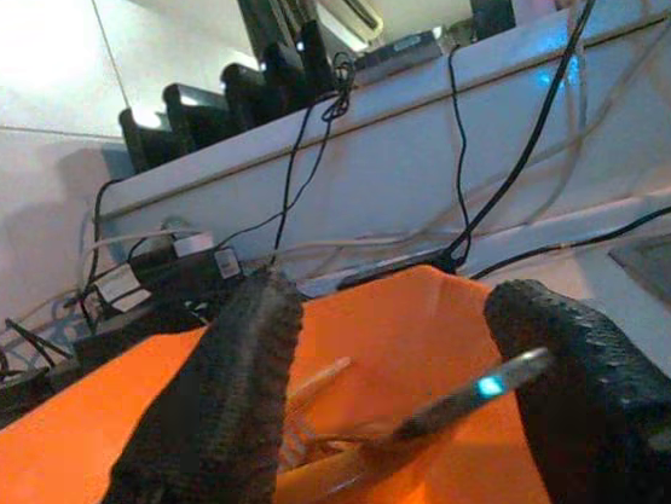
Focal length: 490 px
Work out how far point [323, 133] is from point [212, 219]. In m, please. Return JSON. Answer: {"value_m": 0.197}
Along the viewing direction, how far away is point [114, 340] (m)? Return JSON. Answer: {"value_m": 0.377}
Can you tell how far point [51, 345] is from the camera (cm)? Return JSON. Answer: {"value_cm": 55.1}
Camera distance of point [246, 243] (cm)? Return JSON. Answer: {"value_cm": 63.6}
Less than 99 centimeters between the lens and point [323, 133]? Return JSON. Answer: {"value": true}
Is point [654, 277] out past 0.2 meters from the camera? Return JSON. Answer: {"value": true}
